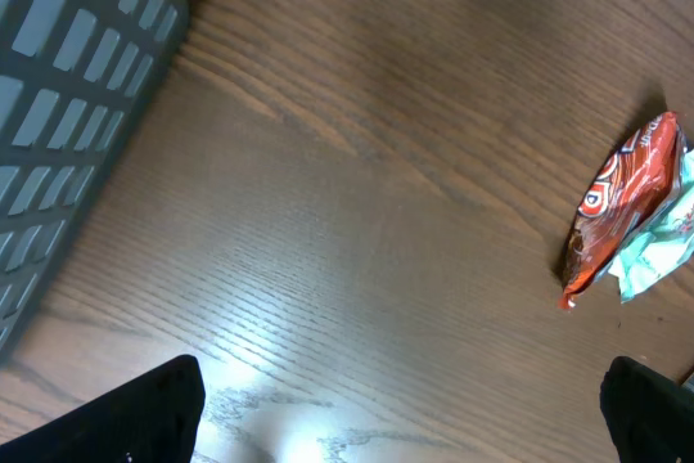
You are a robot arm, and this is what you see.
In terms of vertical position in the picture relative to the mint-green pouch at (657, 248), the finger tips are further down.
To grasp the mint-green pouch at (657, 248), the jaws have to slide right.
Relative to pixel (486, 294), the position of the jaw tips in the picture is lower.
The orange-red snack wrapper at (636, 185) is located 11.3 in from the end effector's fingertips.
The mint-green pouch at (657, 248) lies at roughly 11.9 in from the camera.
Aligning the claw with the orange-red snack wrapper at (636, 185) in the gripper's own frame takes 6.9 in right and 1.3 in down.
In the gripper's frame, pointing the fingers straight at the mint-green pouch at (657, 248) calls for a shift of 7.3 in right and 2.8 in down.
